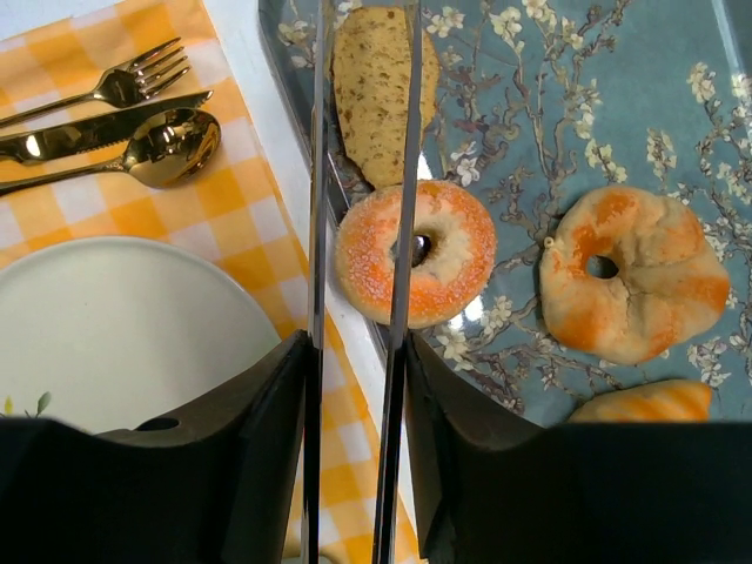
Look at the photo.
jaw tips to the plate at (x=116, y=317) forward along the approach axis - 7.9 centimeters
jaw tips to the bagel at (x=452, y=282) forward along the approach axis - 8.4 centimeters
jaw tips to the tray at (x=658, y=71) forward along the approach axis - 22.1 centimeters
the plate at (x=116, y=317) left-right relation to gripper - left
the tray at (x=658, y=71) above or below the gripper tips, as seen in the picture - above
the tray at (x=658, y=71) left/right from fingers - 19.1 centimeters right
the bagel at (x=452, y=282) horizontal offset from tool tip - 4.8 centimeters right
